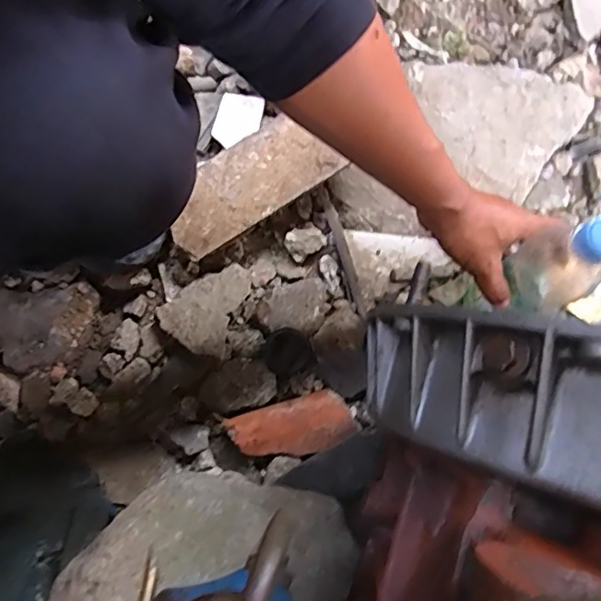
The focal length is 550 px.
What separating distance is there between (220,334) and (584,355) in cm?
42.6

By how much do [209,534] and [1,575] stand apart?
23.3cm

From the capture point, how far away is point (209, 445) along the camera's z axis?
592mm

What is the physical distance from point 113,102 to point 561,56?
0.657 m

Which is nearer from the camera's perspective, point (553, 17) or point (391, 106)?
point (391, 106)

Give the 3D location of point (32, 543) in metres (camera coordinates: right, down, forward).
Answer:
(-0.248, 0.225, 0.507)

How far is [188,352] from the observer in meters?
0.605

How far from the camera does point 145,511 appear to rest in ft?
1.305

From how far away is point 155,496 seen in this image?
0.409 metres

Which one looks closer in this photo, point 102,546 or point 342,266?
point 102,546

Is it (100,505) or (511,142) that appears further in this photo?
(511,142)

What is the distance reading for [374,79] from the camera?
0.338 metres

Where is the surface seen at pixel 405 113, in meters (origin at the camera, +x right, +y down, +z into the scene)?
(0.070, -0.125, 0.367)

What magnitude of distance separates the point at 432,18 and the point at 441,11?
1.5 cm

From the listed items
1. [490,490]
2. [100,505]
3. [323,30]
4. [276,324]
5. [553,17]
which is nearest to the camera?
[490,490]

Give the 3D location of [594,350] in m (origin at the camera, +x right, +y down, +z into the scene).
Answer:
(0.114, 0.020, 0.213)

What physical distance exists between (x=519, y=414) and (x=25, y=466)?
51.8 centimetres

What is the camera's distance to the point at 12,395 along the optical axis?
596mm

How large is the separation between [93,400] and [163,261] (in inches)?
6.76

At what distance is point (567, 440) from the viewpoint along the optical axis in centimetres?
22.6

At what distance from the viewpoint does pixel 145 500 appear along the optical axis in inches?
16.07

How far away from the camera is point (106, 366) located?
601 millimetres

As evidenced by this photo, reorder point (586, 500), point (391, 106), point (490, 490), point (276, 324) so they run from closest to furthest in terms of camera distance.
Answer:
point (586, 500) → point (490, 490) → point (391, 106) → point (276, 324)
